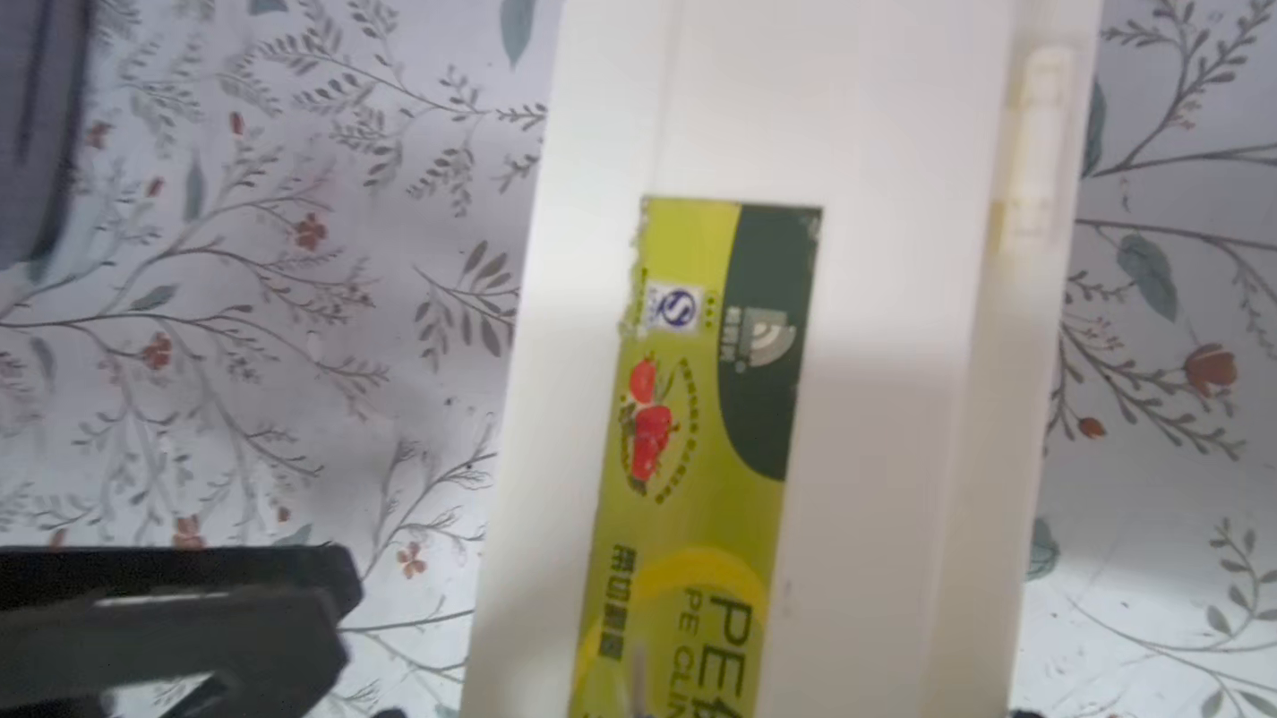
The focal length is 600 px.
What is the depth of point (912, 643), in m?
0.09
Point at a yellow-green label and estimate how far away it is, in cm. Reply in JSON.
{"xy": [712, 335], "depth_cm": 10.3}
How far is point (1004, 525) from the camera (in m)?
0.10
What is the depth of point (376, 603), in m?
0.22
